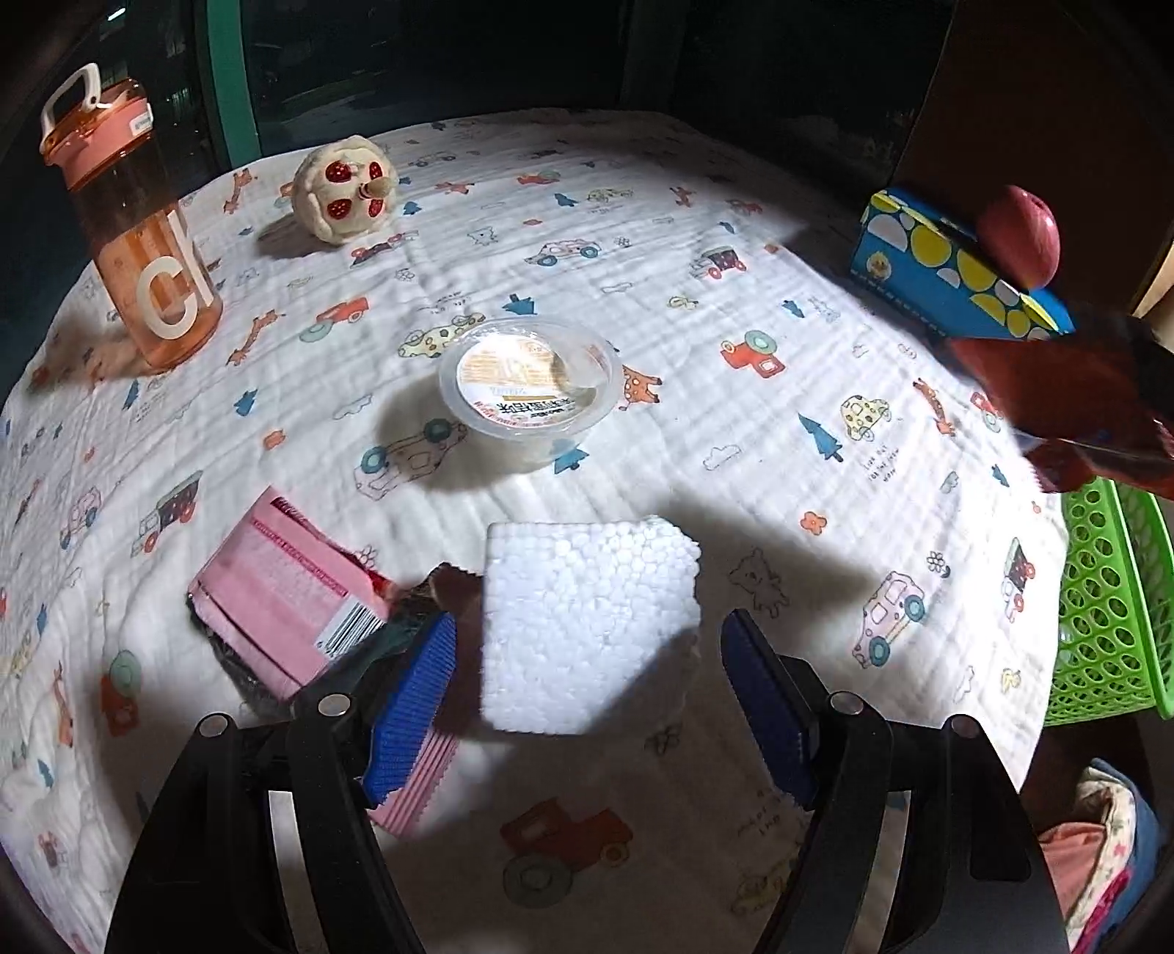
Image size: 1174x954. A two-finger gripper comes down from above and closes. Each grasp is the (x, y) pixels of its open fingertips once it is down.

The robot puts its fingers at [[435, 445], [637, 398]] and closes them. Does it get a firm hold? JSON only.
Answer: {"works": true}

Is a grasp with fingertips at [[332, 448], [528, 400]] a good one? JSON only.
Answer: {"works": false, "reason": "slips"}

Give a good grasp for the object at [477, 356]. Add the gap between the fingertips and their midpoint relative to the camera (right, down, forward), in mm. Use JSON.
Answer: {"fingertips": [[429, 413], [639, 408]], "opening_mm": 90, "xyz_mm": [-22, -38, 186]}

